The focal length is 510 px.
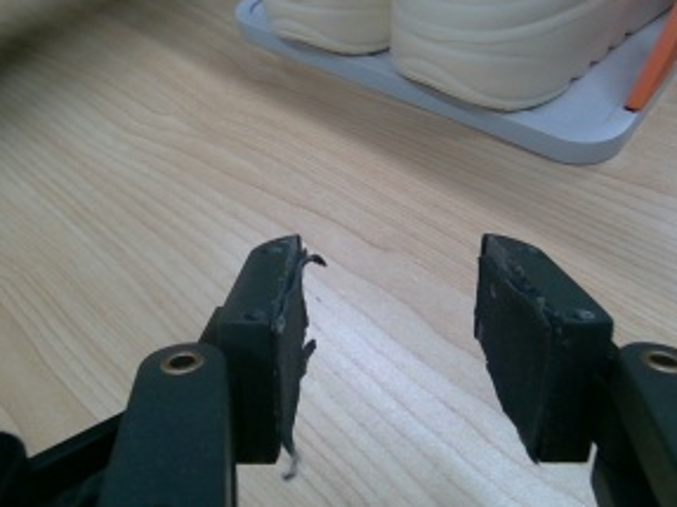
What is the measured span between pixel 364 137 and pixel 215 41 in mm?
140

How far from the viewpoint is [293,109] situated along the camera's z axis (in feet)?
0.883

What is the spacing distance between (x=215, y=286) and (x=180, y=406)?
0.496 feet

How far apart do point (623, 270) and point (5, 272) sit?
0.257 meters

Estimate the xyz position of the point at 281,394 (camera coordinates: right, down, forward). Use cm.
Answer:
(-0.8, 2.0, 7.4)

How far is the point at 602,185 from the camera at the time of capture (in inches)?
8.23

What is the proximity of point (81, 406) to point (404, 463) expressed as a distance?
116 millimetres

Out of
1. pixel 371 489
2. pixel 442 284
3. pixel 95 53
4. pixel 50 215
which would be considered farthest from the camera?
pixel 95 53

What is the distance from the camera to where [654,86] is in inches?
8.24

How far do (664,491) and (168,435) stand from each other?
5.3 centimetres

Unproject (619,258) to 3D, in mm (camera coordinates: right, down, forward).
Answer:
(105, 2, 188)

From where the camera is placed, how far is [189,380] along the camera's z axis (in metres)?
0.065

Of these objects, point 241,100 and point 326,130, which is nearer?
point 326,130

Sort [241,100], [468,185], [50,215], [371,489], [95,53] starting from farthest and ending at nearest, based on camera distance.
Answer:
[95,53]
[241,100]
[50,215]
[468,185]
[371,489]

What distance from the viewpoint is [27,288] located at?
22.3 centimetres

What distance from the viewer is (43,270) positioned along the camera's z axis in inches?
8.98

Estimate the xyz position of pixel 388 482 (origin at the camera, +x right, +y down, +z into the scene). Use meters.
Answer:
(0.015, 0.069, 0.155)

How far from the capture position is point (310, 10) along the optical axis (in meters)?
0.249

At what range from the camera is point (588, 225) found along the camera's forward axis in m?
0.199

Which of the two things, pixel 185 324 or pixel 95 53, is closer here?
pixel 185 324

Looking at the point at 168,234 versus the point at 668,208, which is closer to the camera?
the point at 668,208

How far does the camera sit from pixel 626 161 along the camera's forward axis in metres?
0.215

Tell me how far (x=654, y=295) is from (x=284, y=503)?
143mm
